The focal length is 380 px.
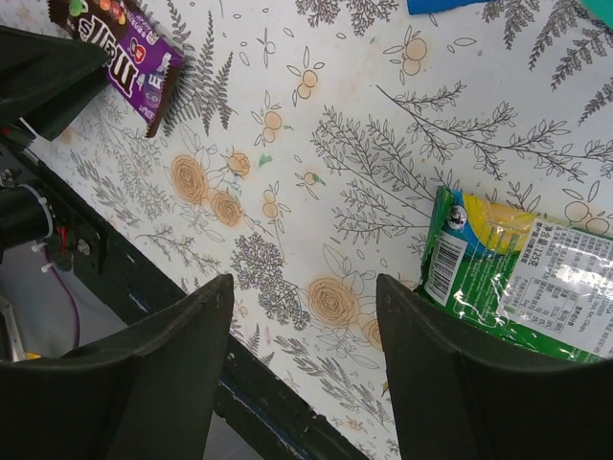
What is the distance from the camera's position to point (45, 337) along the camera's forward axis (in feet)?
2.073

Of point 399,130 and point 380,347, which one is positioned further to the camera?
point 380,347

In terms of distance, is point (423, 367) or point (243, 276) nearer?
point (423, 367)

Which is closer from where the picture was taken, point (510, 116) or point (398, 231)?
point (510, 116)

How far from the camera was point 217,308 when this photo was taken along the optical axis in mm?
123

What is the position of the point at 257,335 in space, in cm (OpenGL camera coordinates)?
(-4.3, -8.7, -32.2)

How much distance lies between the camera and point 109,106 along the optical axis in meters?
0.317

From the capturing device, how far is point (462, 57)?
0.170 metres

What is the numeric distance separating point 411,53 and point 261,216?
14.3 cm

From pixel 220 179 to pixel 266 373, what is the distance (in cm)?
17.7

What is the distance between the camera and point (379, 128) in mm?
203

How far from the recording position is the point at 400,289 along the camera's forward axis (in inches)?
4.77

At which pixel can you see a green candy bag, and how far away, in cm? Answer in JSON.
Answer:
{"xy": [517, 278], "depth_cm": 17.2}

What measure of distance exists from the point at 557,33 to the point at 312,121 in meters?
0.122

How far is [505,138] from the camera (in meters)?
0.173

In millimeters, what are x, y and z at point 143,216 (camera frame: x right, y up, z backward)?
(-152, 17, -349)

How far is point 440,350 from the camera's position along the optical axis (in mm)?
78

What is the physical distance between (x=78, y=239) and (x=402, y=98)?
1.300 ft
